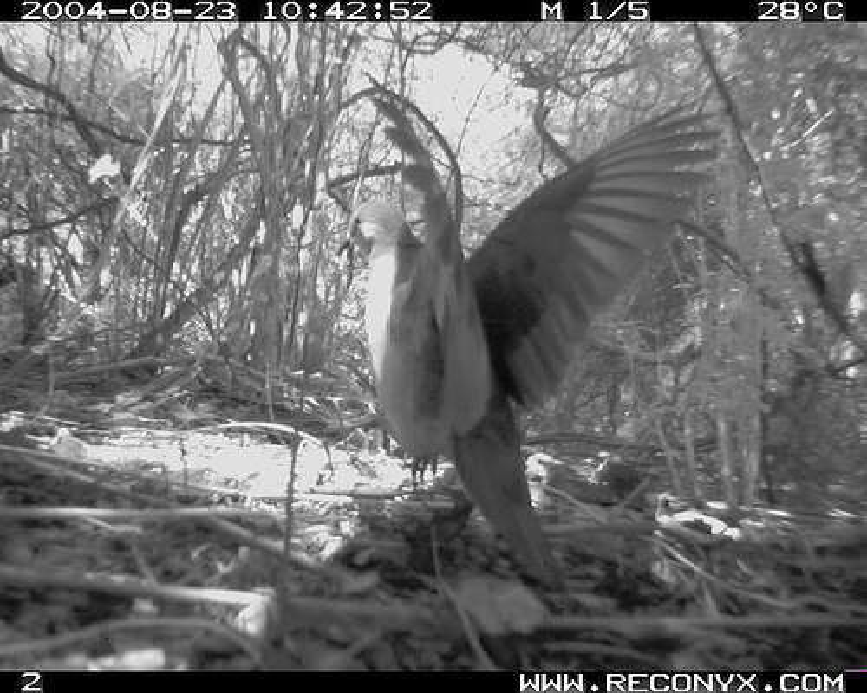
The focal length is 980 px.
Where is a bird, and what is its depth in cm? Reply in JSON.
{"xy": [510, 300], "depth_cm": 68.8}
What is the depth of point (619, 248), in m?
0.663
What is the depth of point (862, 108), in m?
0.769
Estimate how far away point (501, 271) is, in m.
0.689
